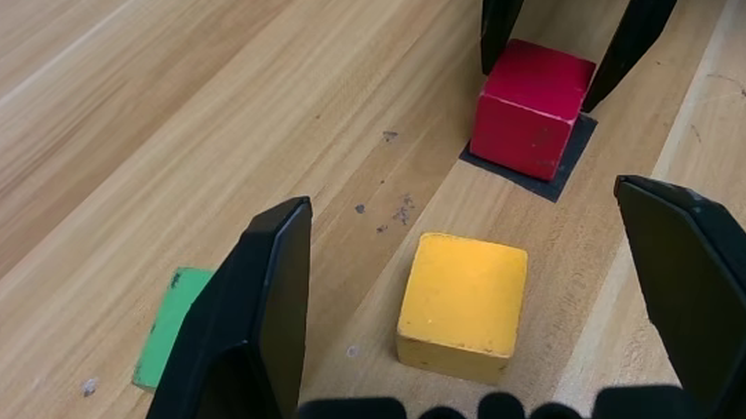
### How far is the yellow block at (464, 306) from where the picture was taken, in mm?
179 mm

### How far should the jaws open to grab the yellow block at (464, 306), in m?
0.039 m

